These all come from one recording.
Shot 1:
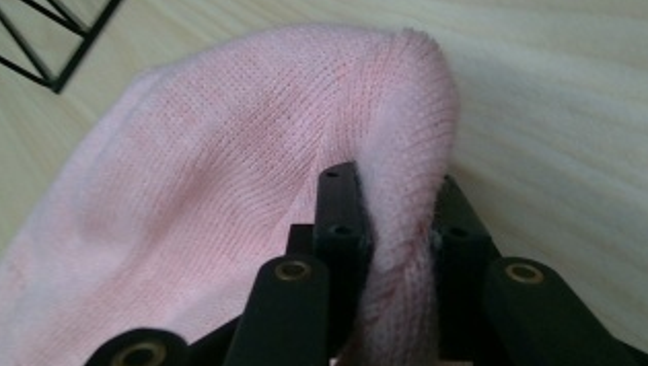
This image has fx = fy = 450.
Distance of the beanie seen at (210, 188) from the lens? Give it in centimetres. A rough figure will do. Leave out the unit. 15
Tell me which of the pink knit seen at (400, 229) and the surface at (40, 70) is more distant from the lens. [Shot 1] surface at (40, 70)
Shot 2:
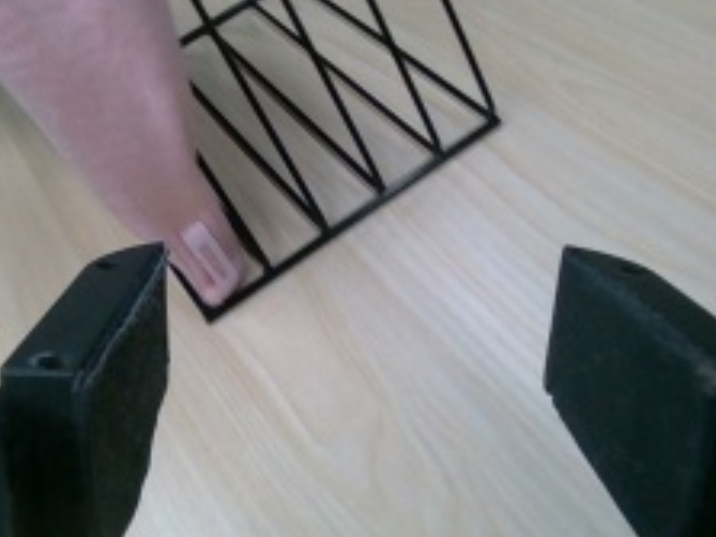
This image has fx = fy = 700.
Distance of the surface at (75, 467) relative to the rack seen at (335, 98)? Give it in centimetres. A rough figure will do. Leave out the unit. 26
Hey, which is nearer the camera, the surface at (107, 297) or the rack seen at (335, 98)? surface at (107, 297)
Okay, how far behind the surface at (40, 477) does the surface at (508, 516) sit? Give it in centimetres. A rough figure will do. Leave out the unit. 17
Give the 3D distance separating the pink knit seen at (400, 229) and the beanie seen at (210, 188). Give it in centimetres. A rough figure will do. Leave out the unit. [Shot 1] 8
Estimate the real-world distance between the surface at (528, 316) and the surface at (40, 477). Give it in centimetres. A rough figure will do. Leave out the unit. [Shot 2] 22
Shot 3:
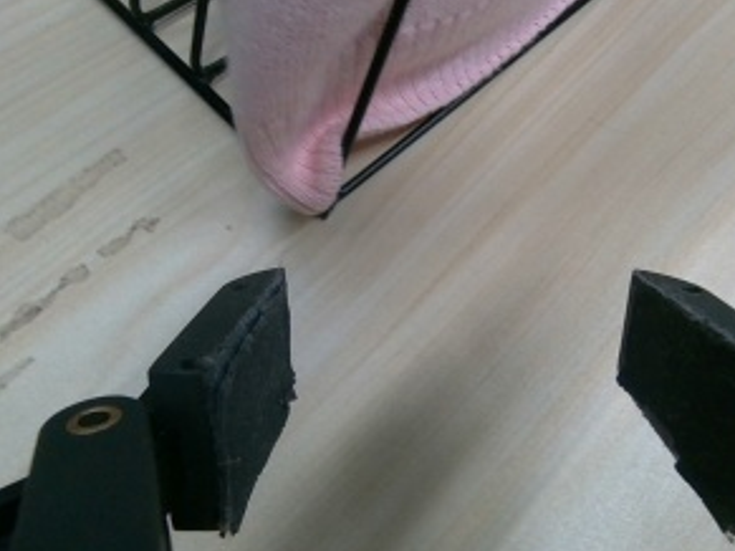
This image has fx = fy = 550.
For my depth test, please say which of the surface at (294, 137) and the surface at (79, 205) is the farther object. surface at (79, 205)
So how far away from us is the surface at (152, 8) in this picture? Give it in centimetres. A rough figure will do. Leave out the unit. 20
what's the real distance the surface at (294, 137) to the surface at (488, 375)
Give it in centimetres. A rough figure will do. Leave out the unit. 8
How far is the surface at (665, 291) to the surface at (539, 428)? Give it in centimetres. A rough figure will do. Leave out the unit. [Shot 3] 7
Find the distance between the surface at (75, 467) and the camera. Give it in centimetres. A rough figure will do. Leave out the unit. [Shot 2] 7
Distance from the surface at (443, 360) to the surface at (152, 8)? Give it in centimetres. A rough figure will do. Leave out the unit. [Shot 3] 16
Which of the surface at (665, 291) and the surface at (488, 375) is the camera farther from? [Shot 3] surface at (488, 375)
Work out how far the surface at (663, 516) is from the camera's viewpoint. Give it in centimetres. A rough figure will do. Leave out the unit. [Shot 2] 8
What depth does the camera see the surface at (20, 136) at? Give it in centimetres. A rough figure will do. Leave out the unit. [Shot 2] 39
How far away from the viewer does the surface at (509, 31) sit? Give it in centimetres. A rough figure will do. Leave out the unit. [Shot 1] 13
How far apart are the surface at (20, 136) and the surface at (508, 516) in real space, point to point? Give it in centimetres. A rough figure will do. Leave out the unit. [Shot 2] 33
